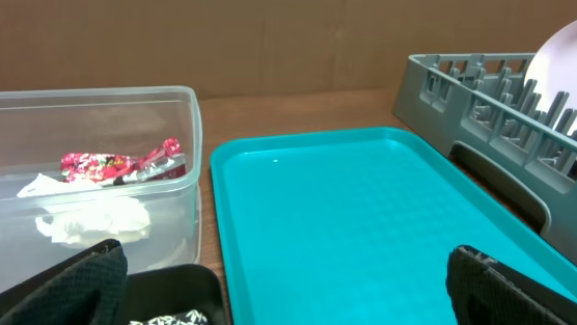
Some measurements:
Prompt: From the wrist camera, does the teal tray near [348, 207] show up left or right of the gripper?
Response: right

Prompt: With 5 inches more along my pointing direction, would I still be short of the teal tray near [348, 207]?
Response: yes

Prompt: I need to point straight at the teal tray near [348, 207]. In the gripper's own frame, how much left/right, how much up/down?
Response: right 2.6 inches, down 6.2 inches

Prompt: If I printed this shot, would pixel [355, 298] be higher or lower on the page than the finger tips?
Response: lower

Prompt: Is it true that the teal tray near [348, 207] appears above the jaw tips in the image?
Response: yes

